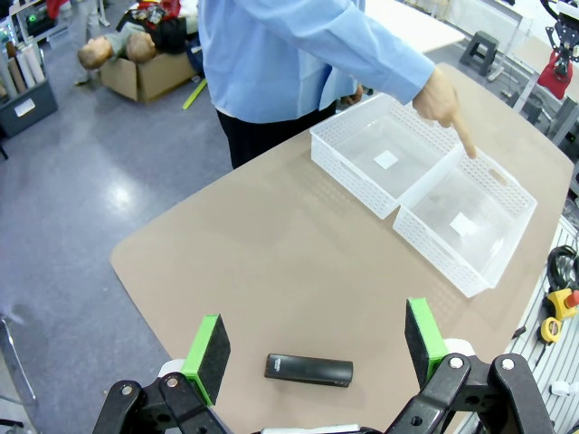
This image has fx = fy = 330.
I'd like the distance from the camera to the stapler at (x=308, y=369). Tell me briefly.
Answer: 400 mm.
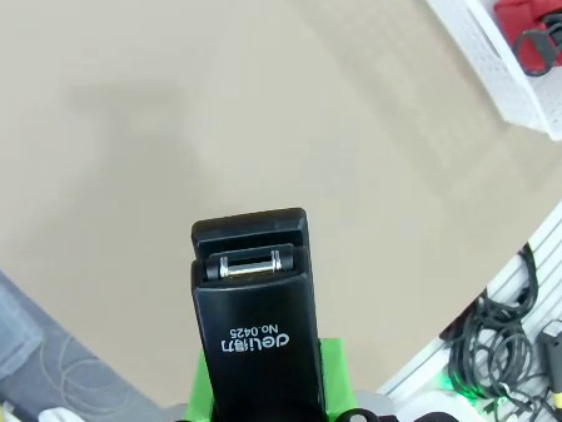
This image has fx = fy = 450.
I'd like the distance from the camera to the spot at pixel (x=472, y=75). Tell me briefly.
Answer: 388 mm.
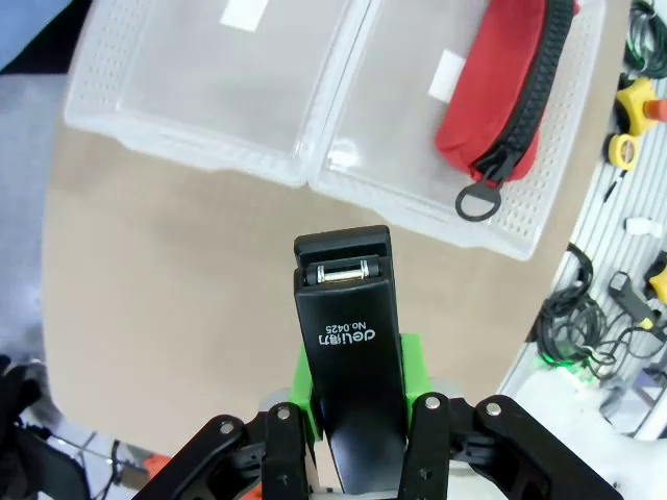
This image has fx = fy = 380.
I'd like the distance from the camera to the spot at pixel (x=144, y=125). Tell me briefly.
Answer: 296 mm.
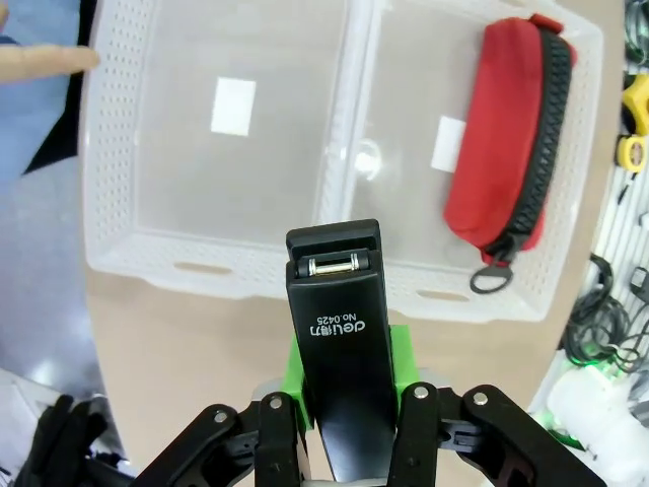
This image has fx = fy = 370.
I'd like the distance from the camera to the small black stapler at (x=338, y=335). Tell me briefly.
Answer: 110 mm.
